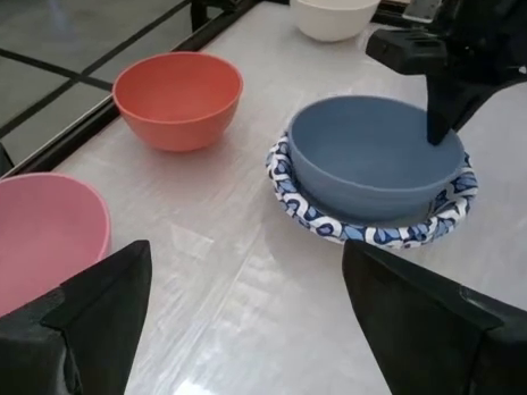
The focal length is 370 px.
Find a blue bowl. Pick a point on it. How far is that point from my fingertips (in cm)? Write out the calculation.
Where the fingertips would meet: pixel (247, 257), depth ≈ 11.0 cm
Blue bowl: pixel (373, 171), depth ≈ 38.1 cm
Forward = object depth - fingertip depth = 38.1 - 11.0 = 27.1 cm
Right of the fingertips ≈ 15.6 cm
Down from the fingertips ≈ -4.1 cm
Distance = sqrt(forward^2 + right^2 + down^2) = sqrt(27.1^2 + 15.6^2 + (-4.1)^2) = 31.5 cm
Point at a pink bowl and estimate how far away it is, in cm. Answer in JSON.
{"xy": [19, 236], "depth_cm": 33.7}
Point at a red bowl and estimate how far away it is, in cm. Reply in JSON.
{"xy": [176, 92], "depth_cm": 49.0}
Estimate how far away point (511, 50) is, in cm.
26.3
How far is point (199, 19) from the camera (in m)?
0.77
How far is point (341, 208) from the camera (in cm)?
31.8
